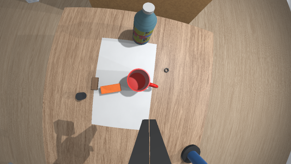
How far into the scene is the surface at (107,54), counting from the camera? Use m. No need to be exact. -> The depth is 0.47 metres.
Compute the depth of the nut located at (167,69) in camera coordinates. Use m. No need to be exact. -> Around 0.50 metres.
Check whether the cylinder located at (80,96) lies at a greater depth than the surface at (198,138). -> No.
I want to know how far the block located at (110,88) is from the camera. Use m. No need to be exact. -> Close to 0.43 metres.
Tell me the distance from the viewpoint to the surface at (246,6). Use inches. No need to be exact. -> It's 54 inches away.
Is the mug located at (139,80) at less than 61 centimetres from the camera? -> Yes.
